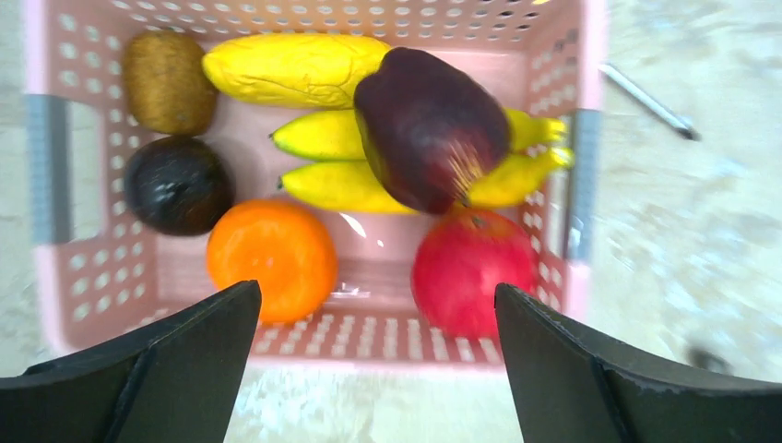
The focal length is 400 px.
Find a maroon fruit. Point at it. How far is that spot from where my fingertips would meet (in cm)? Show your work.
Where the fingertips would meet: pixel (375, 290), depth ≈ 14.8 cm
Maroon fruit: pixel (429, 129), depth ≈ 17.6 cm
Forward = object depth - fingertip depth = 17.6 - 14.8 = 2.8 cm
Right of the fingertips ≈ 2.2 cm
Down from the fingertips ≈ -6.7 cm
Distance = sqrt(forward^2 + right^2 + down^2) = sqrt(2.8^2 + 2.2^2 + (-6.7)^2) = 7.6 cm
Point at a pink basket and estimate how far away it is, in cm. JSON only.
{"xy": [369, 18], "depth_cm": 23.4}
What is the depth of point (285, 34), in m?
0.24
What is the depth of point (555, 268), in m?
0.22
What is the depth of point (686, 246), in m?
0.29
